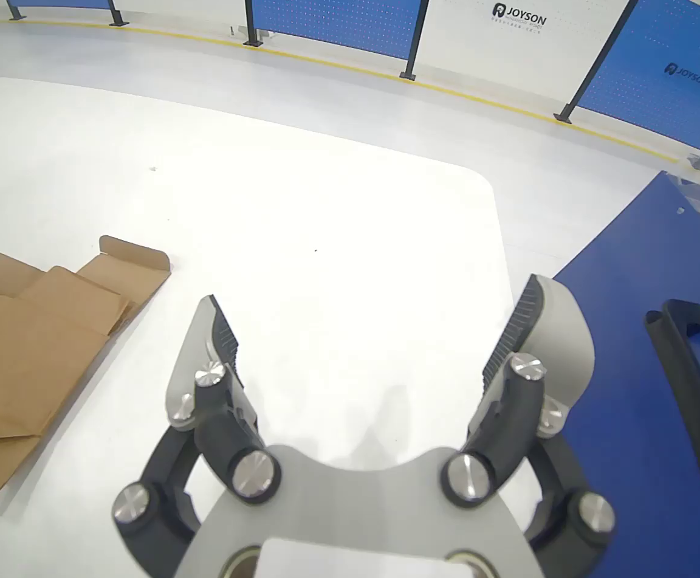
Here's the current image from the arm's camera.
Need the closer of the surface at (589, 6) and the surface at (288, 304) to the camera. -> surface at (288, 304)
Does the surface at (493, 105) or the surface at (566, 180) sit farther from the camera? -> surface at (493, 105)
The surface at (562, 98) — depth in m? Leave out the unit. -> 2.34
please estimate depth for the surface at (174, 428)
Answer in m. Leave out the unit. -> 0.08
